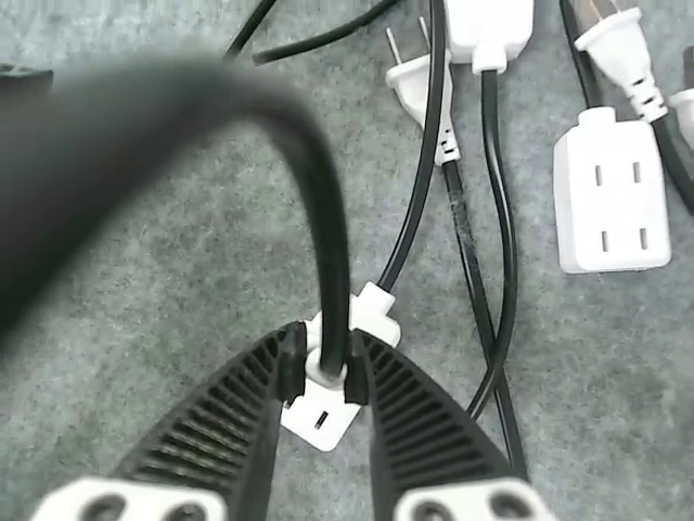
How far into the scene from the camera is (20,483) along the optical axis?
19.6cm

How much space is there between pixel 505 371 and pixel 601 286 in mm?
48

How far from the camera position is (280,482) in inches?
7.43

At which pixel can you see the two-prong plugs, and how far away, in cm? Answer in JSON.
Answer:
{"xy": [418, 86], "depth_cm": 19.3}

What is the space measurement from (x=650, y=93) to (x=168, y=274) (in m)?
0.197

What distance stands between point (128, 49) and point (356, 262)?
0.143 meters

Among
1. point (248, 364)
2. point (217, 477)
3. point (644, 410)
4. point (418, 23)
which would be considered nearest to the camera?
point (217, 477)

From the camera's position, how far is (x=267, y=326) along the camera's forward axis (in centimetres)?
19.8

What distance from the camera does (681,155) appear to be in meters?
0.182

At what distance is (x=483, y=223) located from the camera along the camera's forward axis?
0.197 m

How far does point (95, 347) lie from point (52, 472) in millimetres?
51

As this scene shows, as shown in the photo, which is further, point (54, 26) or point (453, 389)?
point (54, 26)

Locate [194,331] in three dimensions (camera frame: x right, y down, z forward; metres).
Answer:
(-0.059, 0.031, 0.199)

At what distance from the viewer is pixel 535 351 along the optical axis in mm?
187

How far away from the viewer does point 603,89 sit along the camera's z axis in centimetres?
18.8

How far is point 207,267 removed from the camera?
0.667ft

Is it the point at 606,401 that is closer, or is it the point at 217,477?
the point at 217,477

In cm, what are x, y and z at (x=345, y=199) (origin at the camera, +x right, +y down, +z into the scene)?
(0.2, -2.4, 20.4)
